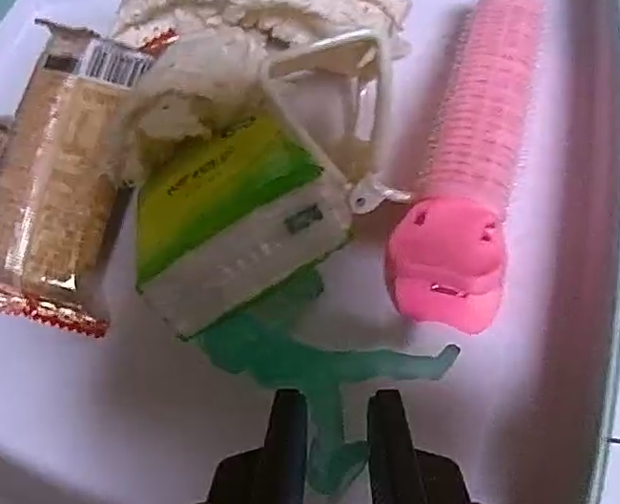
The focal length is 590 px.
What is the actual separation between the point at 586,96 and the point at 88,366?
0.183 meters

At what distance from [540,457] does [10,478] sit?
0.166m

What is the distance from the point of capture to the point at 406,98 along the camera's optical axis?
0.611 feet

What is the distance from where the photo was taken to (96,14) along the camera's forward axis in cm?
26.4

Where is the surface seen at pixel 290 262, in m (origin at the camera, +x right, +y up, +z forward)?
(-0.005, -0.002, 0.139)

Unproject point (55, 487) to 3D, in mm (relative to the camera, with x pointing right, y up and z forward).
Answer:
(-82, -75, 164)

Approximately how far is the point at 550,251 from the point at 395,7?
0.301 feet

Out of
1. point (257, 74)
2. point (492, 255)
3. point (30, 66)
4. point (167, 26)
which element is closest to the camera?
point (492, 255)

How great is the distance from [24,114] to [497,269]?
0.148 m

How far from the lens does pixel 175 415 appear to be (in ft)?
0.537

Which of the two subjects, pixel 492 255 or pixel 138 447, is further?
pixel 138 447

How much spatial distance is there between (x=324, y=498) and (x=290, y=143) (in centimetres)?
9.0

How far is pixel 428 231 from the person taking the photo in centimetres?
13.5

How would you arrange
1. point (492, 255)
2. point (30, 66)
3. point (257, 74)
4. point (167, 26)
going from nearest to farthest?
1. point (492, 255)
2. point (257, 74)
3. point (167, 26)
4. point (30, 66)

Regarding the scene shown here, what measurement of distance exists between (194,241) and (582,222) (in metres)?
0.106

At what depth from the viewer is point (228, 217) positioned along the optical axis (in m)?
0.134

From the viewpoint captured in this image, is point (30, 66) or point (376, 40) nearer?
point (376, 40)

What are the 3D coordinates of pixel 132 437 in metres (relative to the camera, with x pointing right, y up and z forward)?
(-0.054, -0.056, 0.165)

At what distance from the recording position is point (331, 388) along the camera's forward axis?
0.463 ft

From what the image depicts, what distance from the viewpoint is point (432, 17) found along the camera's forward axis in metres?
0.199

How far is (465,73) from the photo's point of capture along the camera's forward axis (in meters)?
0.156

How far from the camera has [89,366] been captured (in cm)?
17.9

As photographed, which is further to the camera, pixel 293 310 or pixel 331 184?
pixel 293 310
